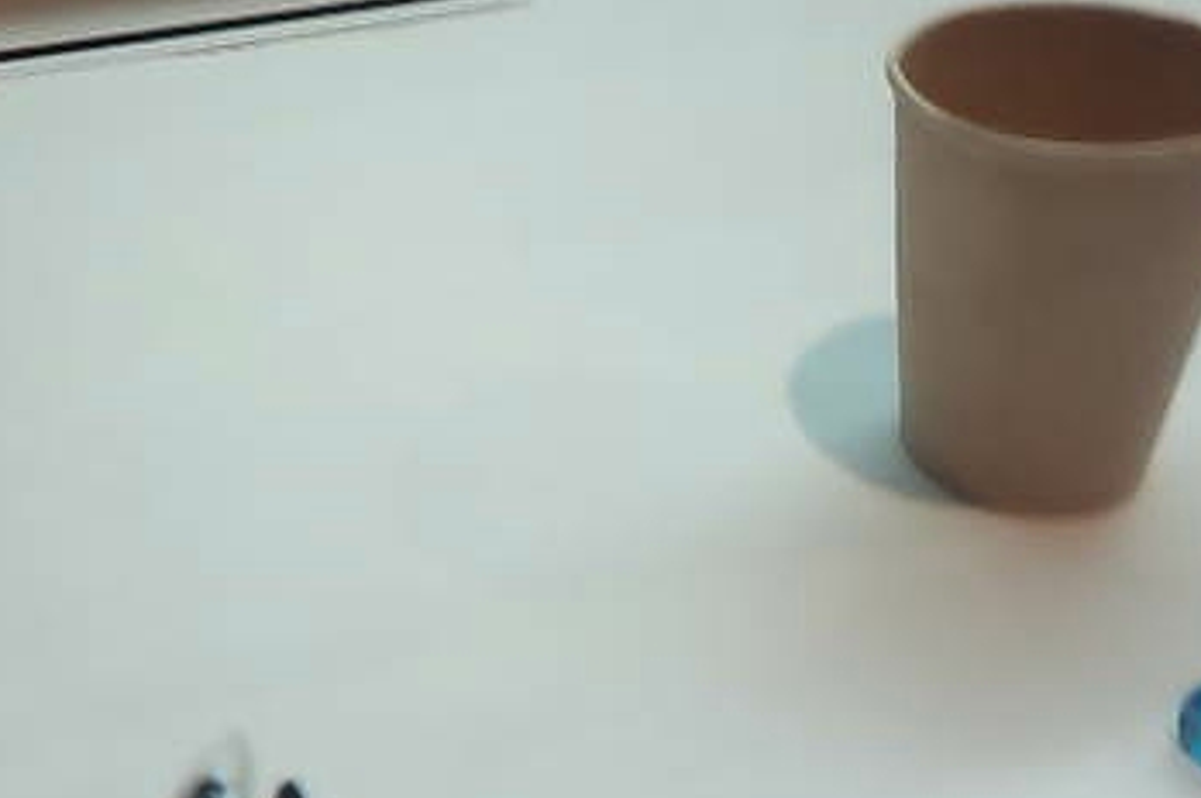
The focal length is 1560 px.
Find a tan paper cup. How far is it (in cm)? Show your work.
Location: (1147, 98)
Endpoints: (1089, 5), (1089, 507)
Size in pixels = 507 - 5 = 502 px
Physical size ≈ 10.9 cm
Depth = focal length * physical size / size in pixels = 1560 * 10.9 / 502 = 33.9 cm
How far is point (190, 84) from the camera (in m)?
0.566
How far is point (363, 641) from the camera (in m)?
0.319
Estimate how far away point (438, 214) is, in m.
0.471
